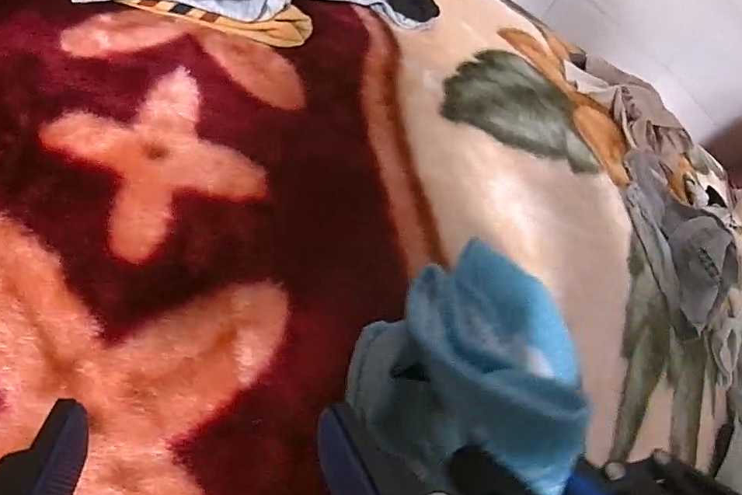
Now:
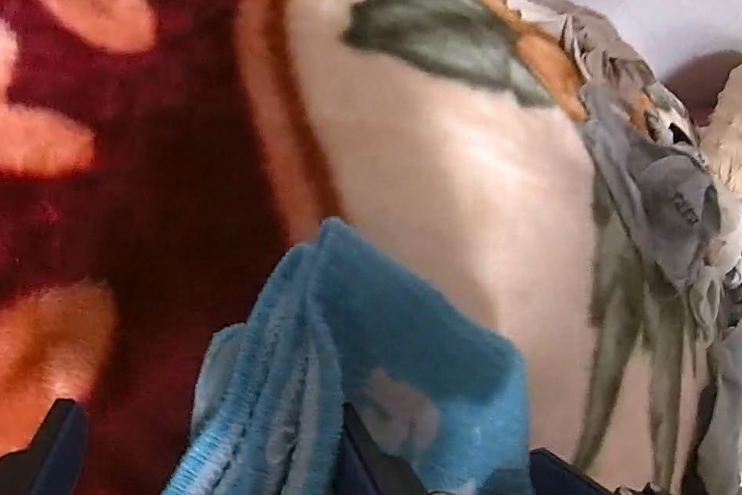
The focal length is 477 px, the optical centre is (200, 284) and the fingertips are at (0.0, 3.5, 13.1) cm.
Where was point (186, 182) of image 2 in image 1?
[334, 217]
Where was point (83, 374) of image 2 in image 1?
[264, 352]
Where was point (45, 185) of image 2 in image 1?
[232, 207]
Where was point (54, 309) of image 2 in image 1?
[244, 301]
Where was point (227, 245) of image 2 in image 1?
[365, 268]
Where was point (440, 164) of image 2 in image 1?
[512, 219]
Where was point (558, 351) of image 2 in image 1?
[595, 376]
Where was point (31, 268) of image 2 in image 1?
[225, 269]
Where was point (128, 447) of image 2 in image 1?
[296, 412]
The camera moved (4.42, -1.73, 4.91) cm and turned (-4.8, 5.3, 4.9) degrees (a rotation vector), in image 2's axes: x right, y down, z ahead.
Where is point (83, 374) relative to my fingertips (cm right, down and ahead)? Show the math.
Match in image 1: (264, 352)
Lens distortion: small
Without the rotation = (264, 352) rotated by (4.8, -5.3, -4.9) degrees = (223, 307)
Parallax in x = 223 - 83 = 140 px
Pixels from centre = 223 - 200 = 23 px
Depth = (focal length · move right - pixels from centre · move ahead) / parallax = (477 · 4.42 - 23 · 4.91) / 140 = (2108.34 - 112.93) / 140 = 1995.41 / 140 = 14.3 cm
Right of the camera = (x - centre x) · depth / focal length = (83 - 200) · 14.3 / 477 = -3.5 cm
Down from the camera = (y - centre y) · depth / focal length = (374 - 284) · 14.3 / 477 = 2.7 cm
Offset = (right, down, depth) - fingertips = (-3.5, 2.7, 14.3) - (0.0, 3.5, 13.1) = (-3.5, -0.8, 1.2) cm
Between the fingers? maybe
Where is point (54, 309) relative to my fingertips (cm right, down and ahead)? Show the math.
Match in image 1: (244, 301)
Lens distortion: small
Without the rotation = (244, 301) rotated by (4.8, -5.3, -4.9) degrees = (199, 259)
Parallax in x = 199 - 54 = 145 px
Pixels from centre = 199 - 200 = -1 px
Depth = (focal length · move right - pixels from centre · move ahead) / parallax = (477 · 4.42 - (-1) · 4.91) / 145 = (2108.34 - (-4.91)) / 145 = 2113.25 / 145 = 14.6 cm
Right of the camera = (x - centre x) · depth / focal length = (54 - 200) · 14.6 / 477 = -4.5 cm
Down from the camera = (y - centre y) · depth / focal length = (309 - 284) · 14.6 / 477 = 0.8 cm
Offset = (right, down, depth) - fingertips = (-4.5, 0.8, 14.6) - (0.0, 3.5, 13.1) = (-4.5, -2.7, 1.5) cm
Between the fingers? no
